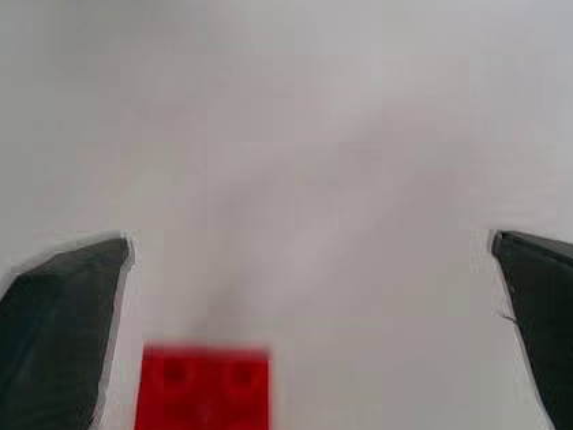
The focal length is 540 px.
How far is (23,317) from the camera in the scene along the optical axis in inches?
2.62

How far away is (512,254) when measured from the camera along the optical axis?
0.323ft

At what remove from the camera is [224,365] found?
0.438ft

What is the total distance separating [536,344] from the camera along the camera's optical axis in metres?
0.09

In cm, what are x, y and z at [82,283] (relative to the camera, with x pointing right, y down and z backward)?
(-3.0, 1.0, -7.9)

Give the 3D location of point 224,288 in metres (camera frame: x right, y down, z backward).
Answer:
(-0.020, 0.023, -0.169)

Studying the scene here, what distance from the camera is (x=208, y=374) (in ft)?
0.43

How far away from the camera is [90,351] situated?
3.20 inches

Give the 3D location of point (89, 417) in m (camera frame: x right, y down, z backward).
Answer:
(-0.030, 0.031, -0.082)

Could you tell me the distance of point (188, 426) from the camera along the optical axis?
0.13m

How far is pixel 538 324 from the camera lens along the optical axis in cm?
8.8

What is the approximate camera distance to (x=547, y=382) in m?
0.09
